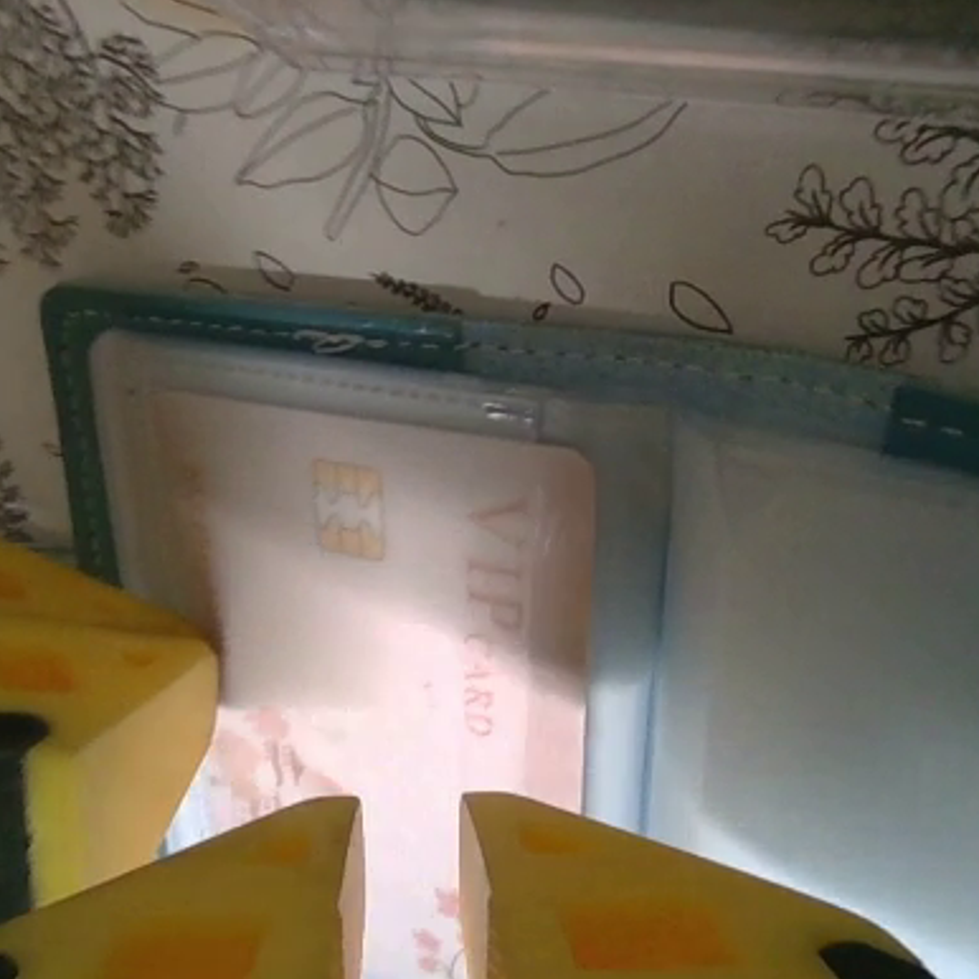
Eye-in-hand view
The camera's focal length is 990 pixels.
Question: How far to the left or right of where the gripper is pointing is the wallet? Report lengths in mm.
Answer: right by 40

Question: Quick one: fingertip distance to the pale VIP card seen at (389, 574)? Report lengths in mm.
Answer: 29

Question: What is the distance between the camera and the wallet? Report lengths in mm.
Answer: 92

